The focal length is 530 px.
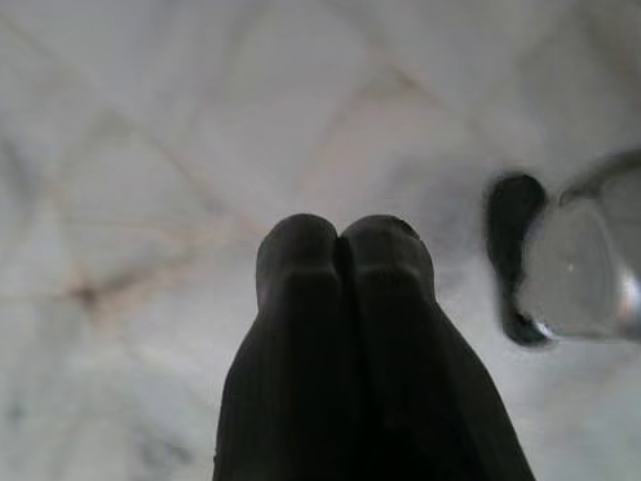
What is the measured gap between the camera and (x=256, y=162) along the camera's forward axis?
61.2 centimetres

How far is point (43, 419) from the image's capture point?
2.313ft

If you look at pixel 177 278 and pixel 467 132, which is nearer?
pixel 467 132

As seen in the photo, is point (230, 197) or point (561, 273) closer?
point (561, 273)

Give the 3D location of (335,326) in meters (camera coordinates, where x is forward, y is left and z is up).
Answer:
(0.066, -0.002, -0.011)

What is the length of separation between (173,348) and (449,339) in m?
0.64

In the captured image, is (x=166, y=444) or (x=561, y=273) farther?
(x=166, y=444)

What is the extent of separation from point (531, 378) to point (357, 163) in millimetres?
311

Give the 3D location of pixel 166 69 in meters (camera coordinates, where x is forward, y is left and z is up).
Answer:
(0.609, 0.183, 0.203)

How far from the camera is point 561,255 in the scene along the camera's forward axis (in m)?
0.29

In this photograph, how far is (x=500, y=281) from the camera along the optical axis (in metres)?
0.58

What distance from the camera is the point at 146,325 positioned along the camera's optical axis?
658 mm

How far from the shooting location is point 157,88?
613mm

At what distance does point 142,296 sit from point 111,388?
5.21 inches

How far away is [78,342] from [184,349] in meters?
0.14

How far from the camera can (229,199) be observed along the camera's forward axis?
0.62 m

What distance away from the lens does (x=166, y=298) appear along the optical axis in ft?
2.13

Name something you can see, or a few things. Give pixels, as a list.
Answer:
- pale tiled floor (116, 168)
